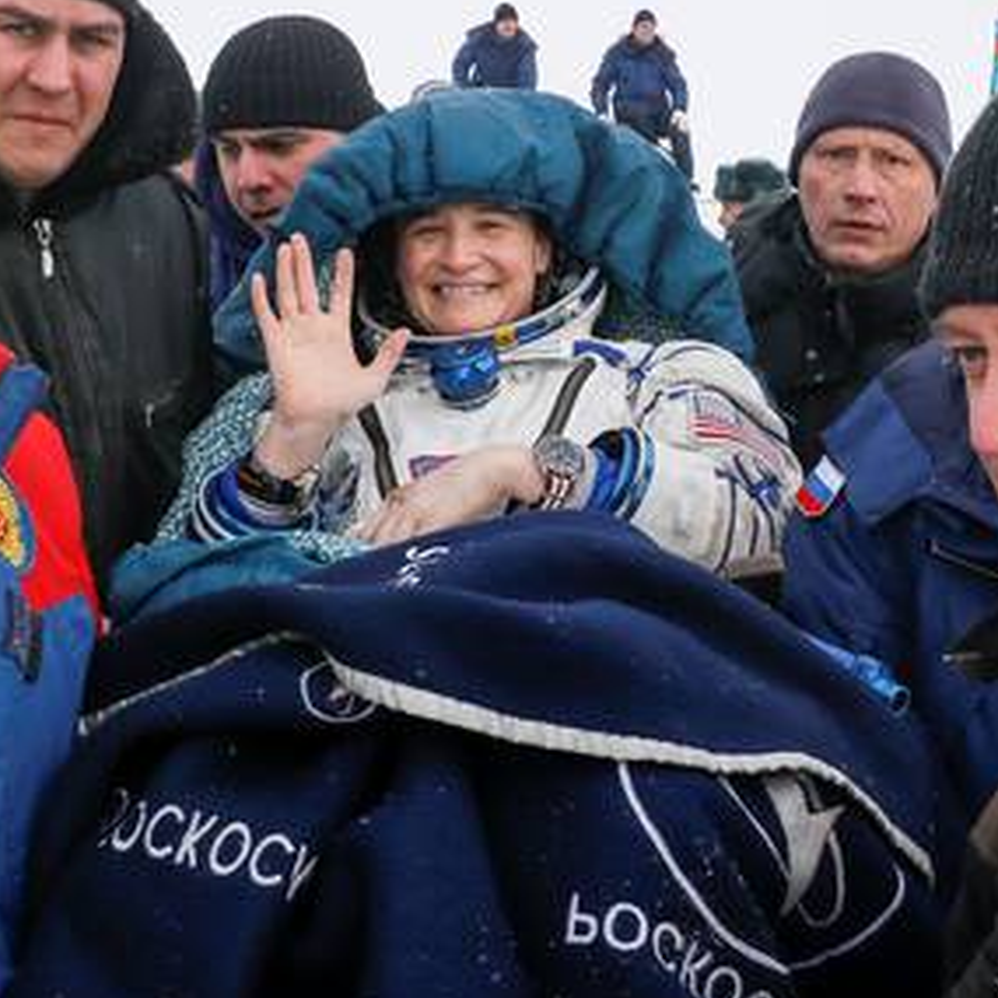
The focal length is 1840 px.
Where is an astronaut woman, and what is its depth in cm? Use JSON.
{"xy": [495, 344], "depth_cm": 180.3}
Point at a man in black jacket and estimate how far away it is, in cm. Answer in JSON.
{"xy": [57, 173], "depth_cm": 182.2}
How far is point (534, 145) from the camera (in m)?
1.82
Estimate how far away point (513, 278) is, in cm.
184.8
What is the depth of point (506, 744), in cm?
116.1
